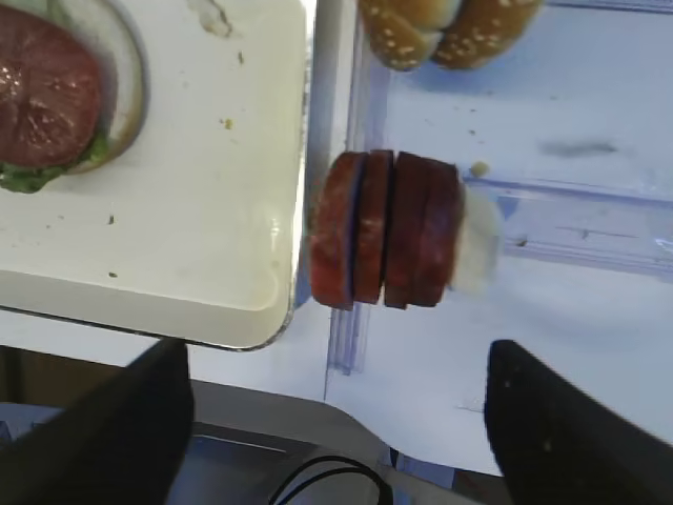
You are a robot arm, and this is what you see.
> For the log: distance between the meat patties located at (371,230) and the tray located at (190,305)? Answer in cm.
13.1 centimetres
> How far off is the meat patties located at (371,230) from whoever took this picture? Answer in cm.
18.3 centimetres
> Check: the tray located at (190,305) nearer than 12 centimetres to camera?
Nope
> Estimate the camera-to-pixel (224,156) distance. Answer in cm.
24.9 centimetres
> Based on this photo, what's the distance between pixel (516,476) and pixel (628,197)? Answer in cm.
16.8 centimetres
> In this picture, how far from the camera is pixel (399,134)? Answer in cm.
23.5 centimetres
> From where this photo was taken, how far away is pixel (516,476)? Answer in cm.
10.2 centimetres
